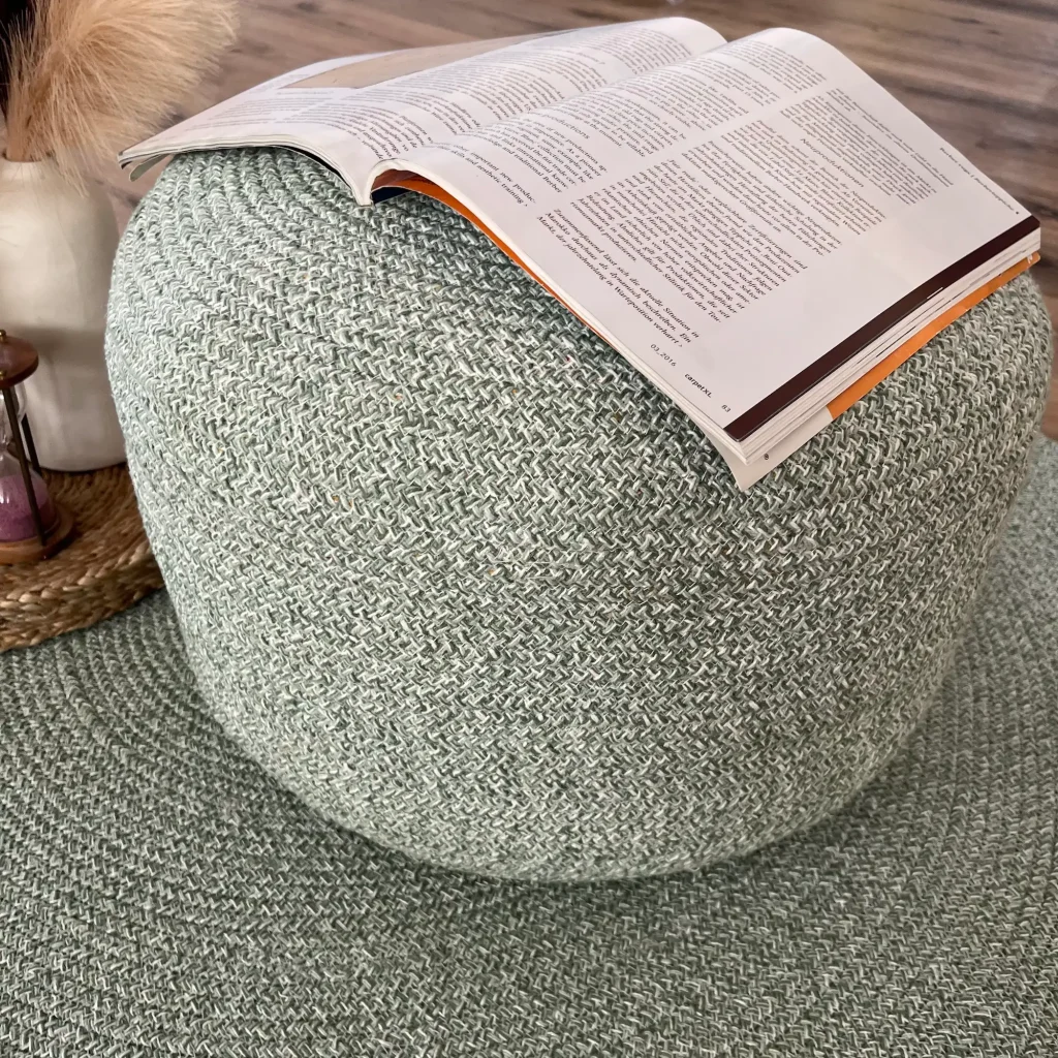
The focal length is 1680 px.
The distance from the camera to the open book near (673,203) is 84cm.
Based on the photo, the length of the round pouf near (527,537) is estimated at 42cm.
